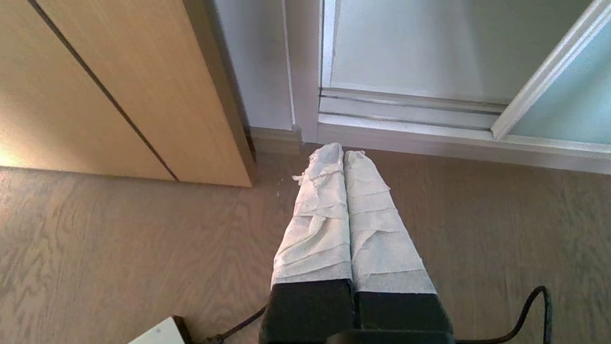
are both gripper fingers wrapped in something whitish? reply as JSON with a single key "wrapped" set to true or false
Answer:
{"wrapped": true}
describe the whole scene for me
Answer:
The camera looks down past a black gripper with two fingers wrapped in whitish tape, pointing over a brown wood-look floor. A light wood panelled unit stands at upper left, and a white frame with pale, frosted-looking panels runs along the top right. A black cable shows on either side of the gripper, and part of a white and black object sits at the bottom left.
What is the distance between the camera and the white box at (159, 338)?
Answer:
60 centimetres.
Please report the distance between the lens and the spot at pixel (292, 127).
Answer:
75 centimetres.
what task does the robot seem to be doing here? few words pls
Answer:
unclear, gripper is empty over the floor
